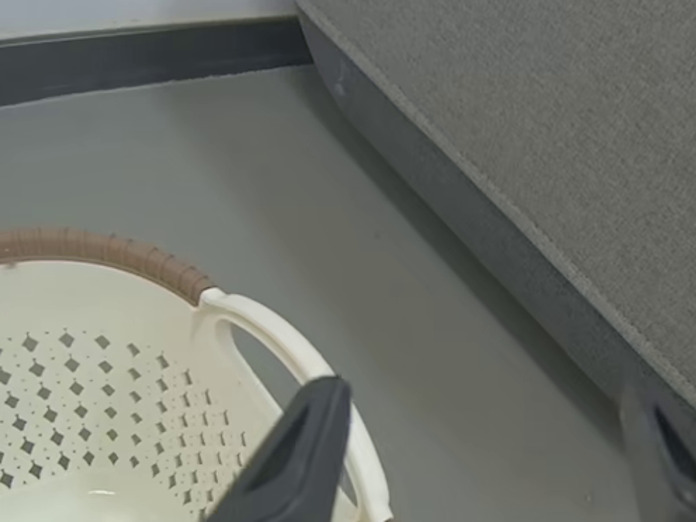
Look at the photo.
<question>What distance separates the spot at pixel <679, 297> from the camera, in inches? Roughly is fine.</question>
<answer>Roughly 13 inches</answer>
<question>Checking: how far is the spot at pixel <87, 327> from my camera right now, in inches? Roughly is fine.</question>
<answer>Roughly 12 inches</answer>
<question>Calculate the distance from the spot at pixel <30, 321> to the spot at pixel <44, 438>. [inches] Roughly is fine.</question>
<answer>Roughly 3 inches</answer>
